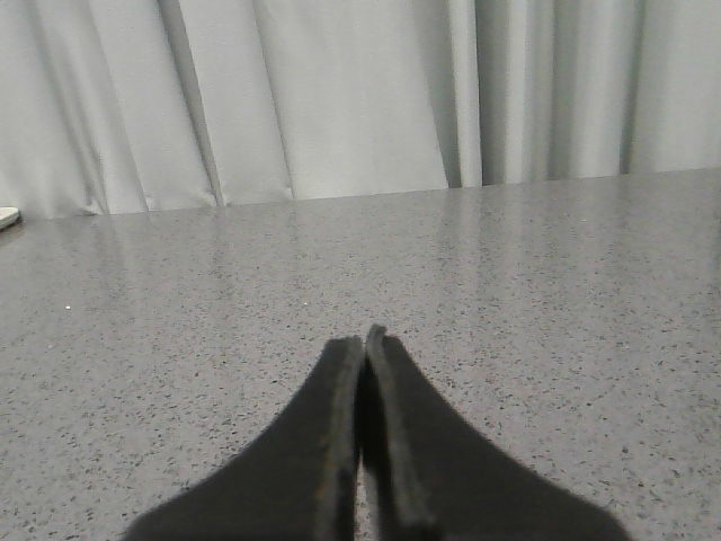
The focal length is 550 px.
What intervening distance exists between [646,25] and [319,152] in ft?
1.38

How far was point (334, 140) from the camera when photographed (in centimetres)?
67.2

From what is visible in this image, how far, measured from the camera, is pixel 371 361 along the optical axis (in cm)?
10.4

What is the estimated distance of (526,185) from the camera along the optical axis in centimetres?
67.6

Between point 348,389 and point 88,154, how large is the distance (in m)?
0.68

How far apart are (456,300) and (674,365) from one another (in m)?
0.14

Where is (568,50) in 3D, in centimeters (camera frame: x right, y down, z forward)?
(24.9, -23.5, 67.0)

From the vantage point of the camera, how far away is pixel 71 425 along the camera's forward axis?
0.925ft

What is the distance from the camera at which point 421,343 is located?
33.3 cm

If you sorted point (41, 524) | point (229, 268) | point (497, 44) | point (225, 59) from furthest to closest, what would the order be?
point (497, 44) > point (225, 59) > point (229, 268) > point (41, 524)

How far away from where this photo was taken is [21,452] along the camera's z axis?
0.868 feet

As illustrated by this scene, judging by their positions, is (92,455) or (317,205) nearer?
(92,455)

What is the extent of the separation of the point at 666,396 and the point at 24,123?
0.69 m

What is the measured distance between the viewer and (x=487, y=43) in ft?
2.19

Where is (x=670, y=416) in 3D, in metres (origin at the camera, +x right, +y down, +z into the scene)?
(0.141, 0.078, 0.254)

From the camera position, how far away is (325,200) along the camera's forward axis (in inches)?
27.00

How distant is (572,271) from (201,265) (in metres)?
0.31

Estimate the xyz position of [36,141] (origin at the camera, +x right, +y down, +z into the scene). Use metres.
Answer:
(-0.382, -0.122, 0.656)

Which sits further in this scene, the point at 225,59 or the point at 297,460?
the point at 225,59

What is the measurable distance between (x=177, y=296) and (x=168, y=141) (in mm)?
290

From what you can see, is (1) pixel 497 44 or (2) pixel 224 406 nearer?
(2) pixel 224 406

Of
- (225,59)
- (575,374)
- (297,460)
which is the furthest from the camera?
(225,59)

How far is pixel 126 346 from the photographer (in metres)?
0.36
